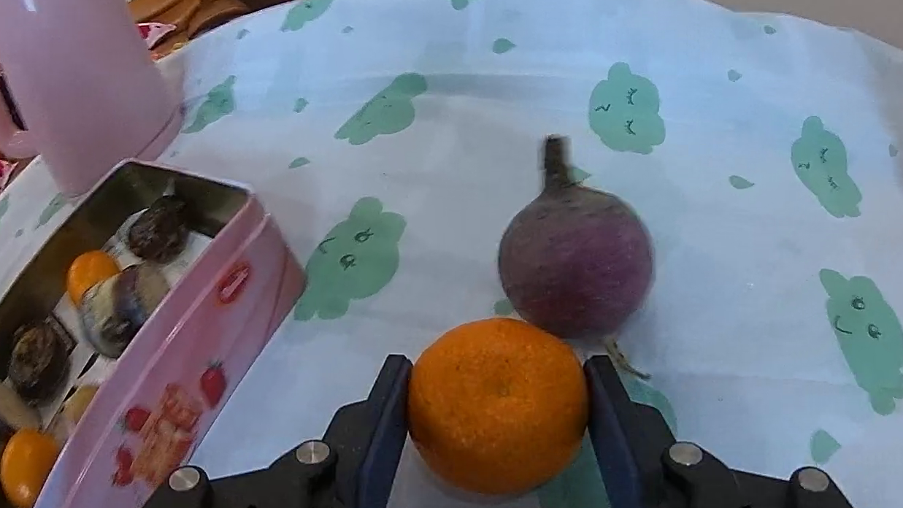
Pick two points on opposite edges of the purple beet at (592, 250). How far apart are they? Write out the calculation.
Physical size: about 4.6 cm
Edge pixels: (514, 216), (652, 277)
Size in the image = sqrt((652 - 514)^2 + (277 - 216)^2) = 151 px
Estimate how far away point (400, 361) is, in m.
0.11
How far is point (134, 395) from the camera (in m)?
0.10
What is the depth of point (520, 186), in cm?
20.5
